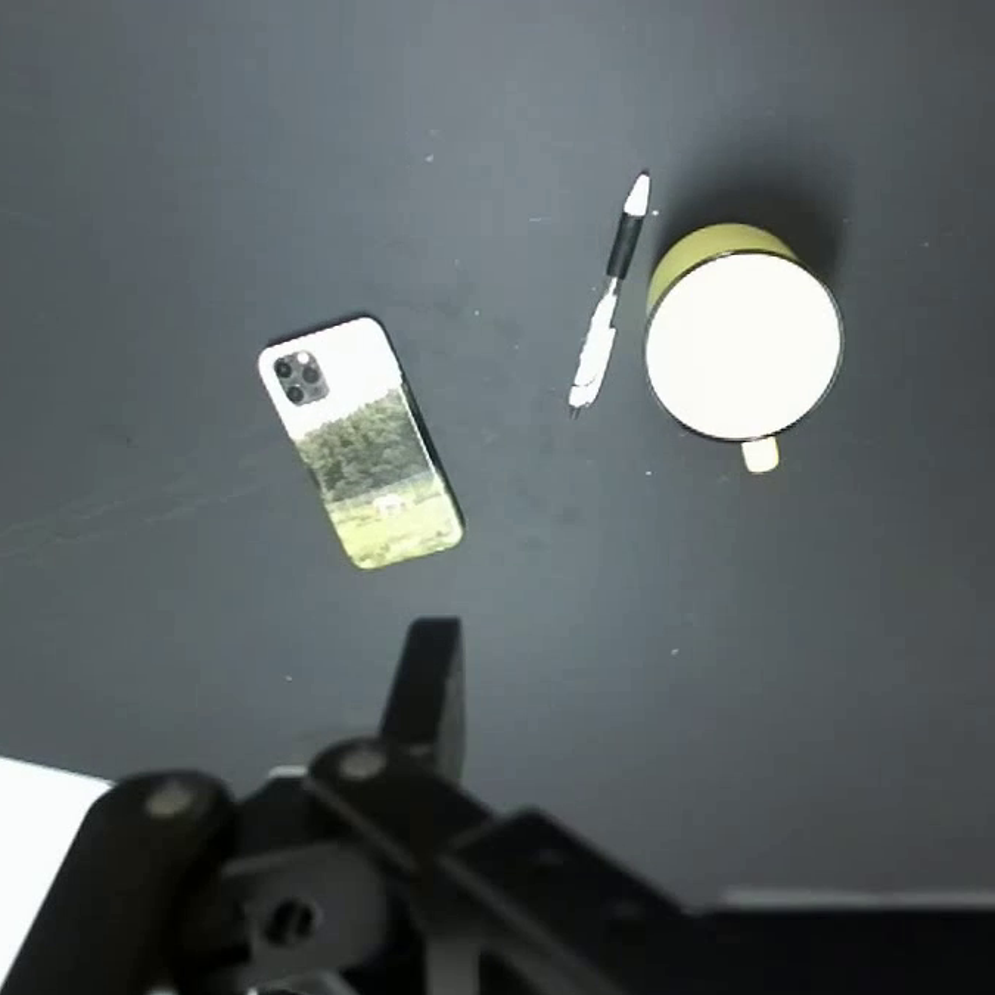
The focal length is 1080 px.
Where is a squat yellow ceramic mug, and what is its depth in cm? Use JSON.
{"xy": [745, 341], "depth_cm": 51.3}
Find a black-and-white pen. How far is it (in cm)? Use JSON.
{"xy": [600, 336], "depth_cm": 60.3}
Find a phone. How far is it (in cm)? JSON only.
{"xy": [332, 370], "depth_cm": 61.6}
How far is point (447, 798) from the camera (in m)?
0.110
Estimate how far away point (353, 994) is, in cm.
11.3
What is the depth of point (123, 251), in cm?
59.3
